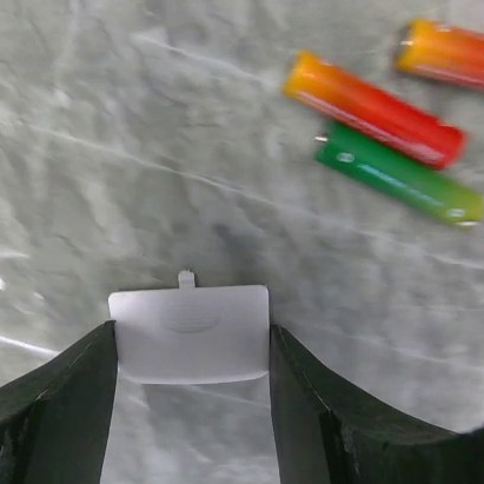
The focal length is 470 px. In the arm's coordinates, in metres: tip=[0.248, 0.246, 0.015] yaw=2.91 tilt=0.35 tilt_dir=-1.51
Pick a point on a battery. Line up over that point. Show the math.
Battery: at (456, 55)
Where the gripper would land: (191, 337)
Offset right in the image ~ 0.059 m
Offset up in the image ~ 0.083 m
Image right, in the arm's axes = (cos(yaw), sin(yaw)) = (cos(2.91), sin(2.91)) = (-0.973, 0.230)
Image up, in the arm's axes = (-sin(yaw), cos(yaw)) = (-0.230, -0.973)
Move = offset right * image right + offset up * image up = 0.059 * (-0.973, 0.230) + 0.083 * (-0.230, -0.973) = (-0.076, -0.067) m
New position = tip + move = (0.248, 0.246) + (-0.076, -0.067) = (0.172, 0.179) m
Length of the move = sqrt((-0.076)**2 + (-0.067)**2) = 0.101 m
Already lined up (within 0.02 m)? 0.101 >= 0.02, so no
